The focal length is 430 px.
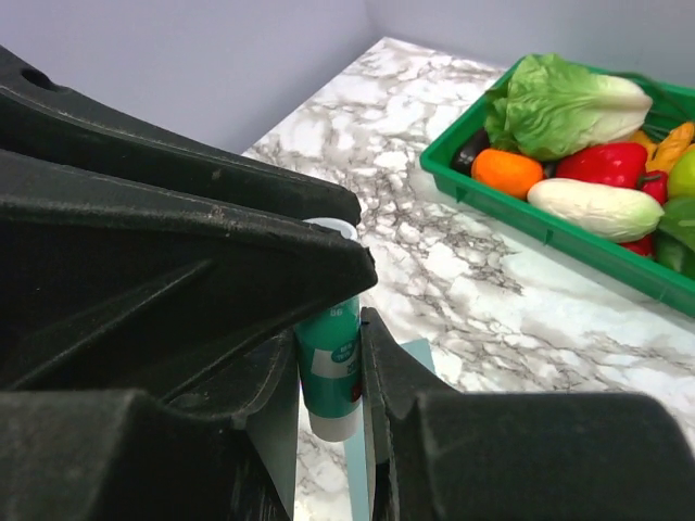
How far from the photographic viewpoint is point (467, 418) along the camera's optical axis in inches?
1.32

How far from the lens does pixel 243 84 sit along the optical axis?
76.0cm

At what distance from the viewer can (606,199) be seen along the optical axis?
41.3 cm

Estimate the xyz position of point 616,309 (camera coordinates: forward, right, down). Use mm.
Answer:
(435, 274, 48)

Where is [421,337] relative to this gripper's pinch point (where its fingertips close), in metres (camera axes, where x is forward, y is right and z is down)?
(0.335, 0.087, 0.064)

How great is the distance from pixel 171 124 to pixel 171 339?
71.5 centimetres

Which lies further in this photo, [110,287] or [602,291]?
[602,291]

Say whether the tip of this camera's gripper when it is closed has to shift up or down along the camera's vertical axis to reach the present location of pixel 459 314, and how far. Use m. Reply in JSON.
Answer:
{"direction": "down", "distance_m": 0.039}

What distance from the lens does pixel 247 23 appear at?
71.0 cm

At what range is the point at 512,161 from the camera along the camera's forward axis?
1.593 feet

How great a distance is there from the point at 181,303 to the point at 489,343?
0.419m

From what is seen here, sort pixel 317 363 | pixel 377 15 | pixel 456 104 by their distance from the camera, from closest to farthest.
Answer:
pixel 317 363
pixel 456 104
pixel 377 15

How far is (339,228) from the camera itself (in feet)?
0.366

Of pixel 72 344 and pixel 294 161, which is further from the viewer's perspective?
pixel 294 161

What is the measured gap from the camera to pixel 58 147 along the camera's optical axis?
0.093 m

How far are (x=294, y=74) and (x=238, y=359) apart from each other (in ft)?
2.681

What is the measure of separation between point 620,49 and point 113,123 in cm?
64.6

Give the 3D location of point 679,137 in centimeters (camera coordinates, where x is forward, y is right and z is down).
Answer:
(48.6, 37.9, -14.5)

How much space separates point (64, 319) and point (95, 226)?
26 mm

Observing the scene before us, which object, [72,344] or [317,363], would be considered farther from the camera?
[317,363]

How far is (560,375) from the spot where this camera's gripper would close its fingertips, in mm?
355

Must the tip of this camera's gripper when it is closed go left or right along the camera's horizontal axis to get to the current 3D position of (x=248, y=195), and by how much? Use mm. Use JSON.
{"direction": "left", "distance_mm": 20}

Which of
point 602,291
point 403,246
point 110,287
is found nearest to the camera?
point 110,287

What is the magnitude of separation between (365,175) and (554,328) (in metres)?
0.350

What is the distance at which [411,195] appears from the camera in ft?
1.982

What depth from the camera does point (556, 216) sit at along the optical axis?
442 mm

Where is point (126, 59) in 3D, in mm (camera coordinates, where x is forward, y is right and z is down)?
(622, -331, -301)
